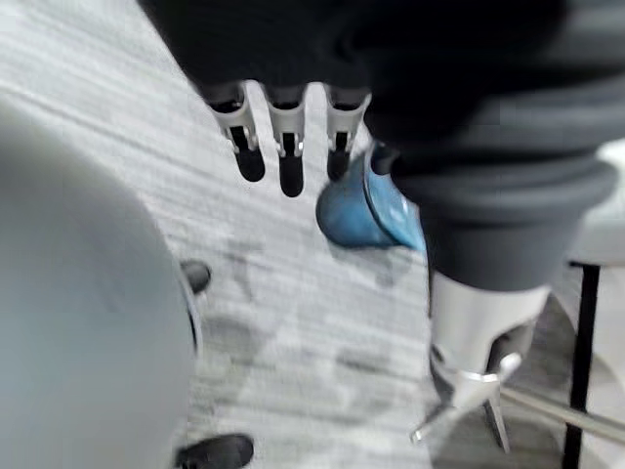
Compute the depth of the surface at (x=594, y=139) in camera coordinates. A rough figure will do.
4 cm
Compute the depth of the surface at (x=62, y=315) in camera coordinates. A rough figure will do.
11 cm
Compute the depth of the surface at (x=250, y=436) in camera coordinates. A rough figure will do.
54 cm
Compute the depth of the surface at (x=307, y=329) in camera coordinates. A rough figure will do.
61 cm
